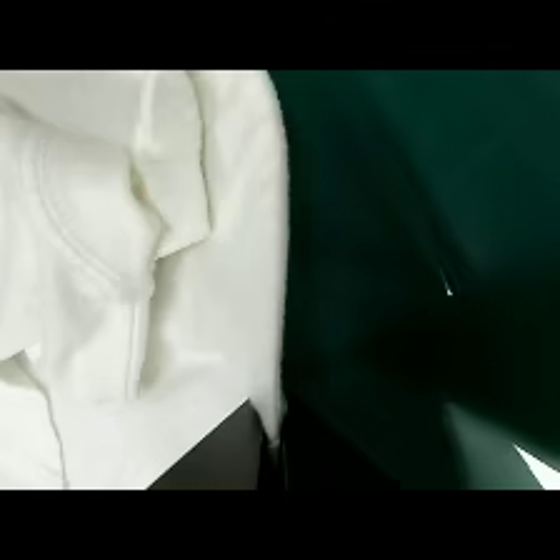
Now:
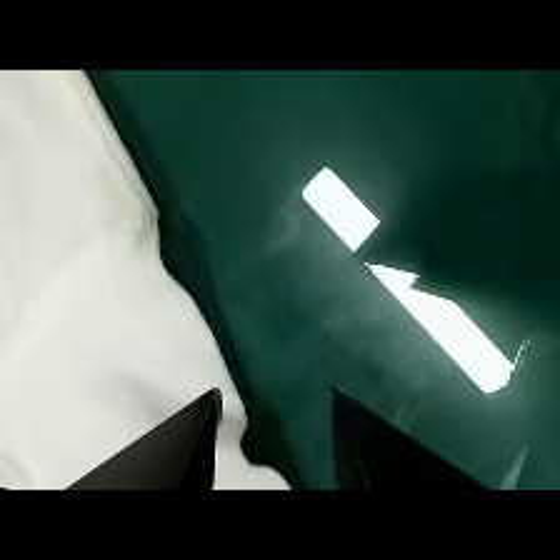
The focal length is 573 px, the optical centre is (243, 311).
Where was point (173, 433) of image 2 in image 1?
on the gripper
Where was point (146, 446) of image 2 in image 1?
on the gripper
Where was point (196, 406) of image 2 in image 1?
on the gripper
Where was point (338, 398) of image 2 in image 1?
on the gripper
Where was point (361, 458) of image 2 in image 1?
on the gripper
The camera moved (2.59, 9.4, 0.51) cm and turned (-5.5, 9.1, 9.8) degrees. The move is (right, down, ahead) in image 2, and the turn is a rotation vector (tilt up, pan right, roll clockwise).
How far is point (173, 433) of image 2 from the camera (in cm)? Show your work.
Same point in image 1: it moves with the camera, so can't triangulate
Depth ~ 15.8 cm
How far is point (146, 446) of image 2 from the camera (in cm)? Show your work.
Same point in image 1: it moves with the camera, so can't triangulate
Depth ~ 14.9 cm
